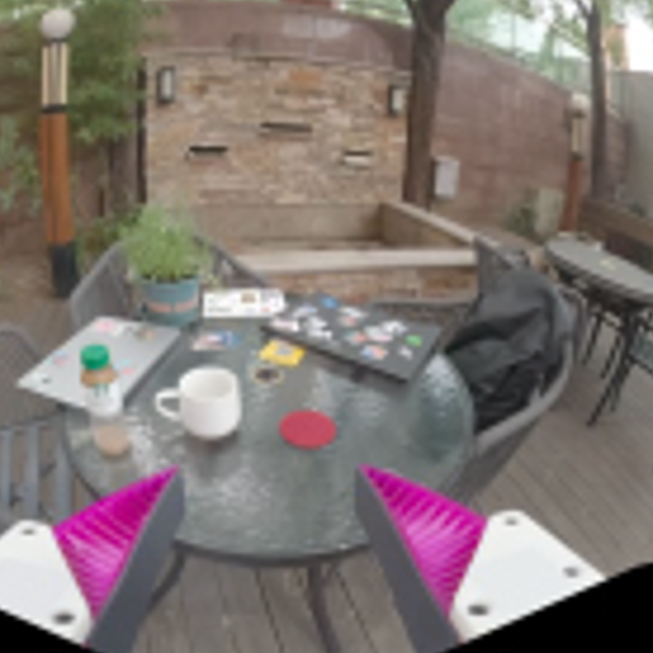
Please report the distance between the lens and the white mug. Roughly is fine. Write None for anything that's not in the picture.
around 0.6 meters

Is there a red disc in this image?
yes

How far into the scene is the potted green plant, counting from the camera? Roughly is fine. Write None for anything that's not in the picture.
around 0.8 meters

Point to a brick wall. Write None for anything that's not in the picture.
[309, 115]

